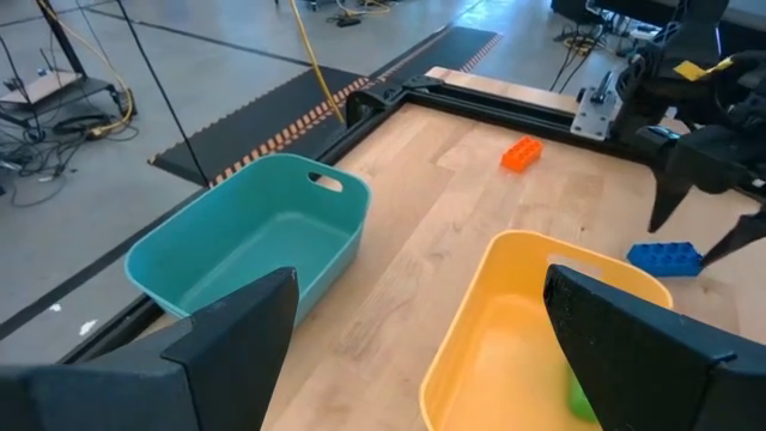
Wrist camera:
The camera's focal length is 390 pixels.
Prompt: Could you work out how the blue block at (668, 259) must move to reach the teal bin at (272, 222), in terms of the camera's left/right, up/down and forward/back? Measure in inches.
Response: Left by 17.0in, up by 1.5in and forward by 2.1in.

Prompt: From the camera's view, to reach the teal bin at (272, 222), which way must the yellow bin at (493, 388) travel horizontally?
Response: Left.

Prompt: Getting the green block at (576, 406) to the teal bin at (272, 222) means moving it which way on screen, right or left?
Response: Left.

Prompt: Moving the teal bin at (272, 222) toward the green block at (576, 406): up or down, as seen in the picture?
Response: Down.

